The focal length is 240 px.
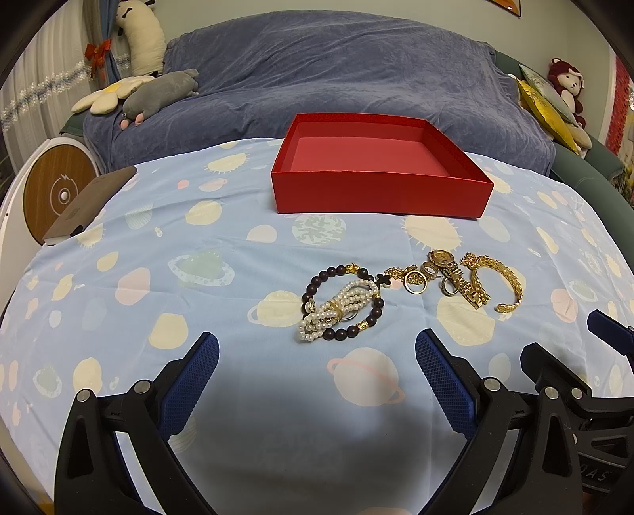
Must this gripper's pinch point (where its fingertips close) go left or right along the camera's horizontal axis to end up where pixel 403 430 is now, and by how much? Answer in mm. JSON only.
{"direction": "right", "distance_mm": 51}

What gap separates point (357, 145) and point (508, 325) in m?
0.353

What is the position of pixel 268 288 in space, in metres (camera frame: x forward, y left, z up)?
(0.192, 0.040, -0.017)

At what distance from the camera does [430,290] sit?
0.188m

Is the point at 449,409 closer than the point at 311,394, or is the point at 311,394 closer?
the point at 449,409

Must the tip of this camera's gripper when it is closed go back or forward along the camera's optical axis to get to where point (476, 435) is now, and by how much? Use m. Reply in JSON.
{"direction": "back", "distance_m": 0.087}

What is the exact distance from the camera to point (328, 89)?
755 mm

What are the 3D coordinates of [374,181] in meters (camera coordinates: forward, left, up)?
(0.223, -0.053, 0.082)

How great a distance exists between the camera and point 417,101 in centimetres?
72.2

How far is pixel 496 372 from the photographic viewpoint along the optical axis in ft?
0.441

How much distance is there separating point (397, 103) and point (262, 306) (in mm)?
867

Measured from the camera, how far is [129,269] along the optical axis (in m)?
0.203

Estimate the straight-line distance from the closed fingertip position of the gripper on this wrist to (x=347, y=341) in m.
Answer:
0.040

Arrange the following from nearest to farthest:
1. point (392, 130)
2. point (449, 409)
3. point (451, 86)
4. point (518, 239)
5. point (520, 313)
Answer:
point (449, 409), point (520, 313), point (518, 239), point (392, 130), point (451, 86)

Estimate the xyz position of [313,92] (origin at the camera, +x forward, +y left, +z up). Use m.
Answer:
(0.730, 0.019, 0.632)

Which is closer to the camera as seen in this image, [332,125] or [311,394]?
[311,394]

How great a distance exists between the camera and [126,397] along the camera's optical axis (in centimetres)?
5.5

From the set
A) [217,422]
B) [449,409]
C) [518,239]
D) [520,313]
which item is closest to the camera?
[449,409]

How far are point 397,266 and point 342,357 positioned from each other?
95 millimetres

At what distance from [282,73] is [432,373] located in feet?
4.198

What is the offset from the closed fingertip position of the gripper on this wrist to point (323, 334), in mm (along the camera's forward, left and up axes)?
(32, -3, -12)

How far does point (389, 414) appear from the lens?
0.411 feet

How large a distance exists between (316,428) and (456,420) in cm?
8.7

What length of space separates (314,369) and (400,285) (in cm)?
9.7

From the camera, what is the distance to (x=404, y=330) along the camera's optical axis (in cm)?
16.5

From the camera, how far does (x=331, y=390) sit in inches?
5.44

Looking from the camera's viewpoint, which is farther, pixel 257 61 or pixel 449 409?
pixel 257 61
